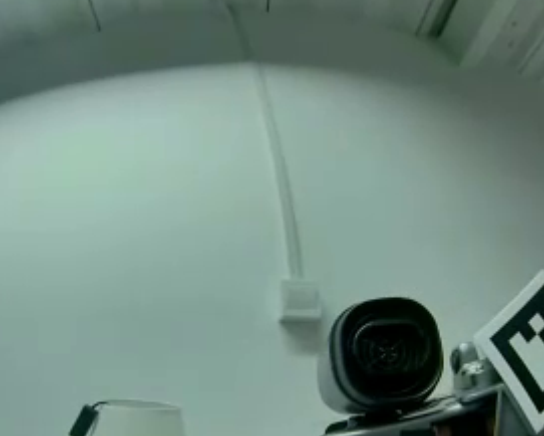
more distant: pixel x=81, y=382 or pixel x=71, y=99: Pixel x=71, y=99.
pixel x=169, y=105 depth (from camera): 0.96m.
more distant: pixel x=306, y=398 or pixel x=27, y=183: Pixel x=27, y=183.
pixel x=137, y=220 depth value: 0.75m.
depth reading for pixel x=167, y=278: 0.69m.
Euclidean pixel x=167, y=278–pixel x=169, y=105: 0.58m.
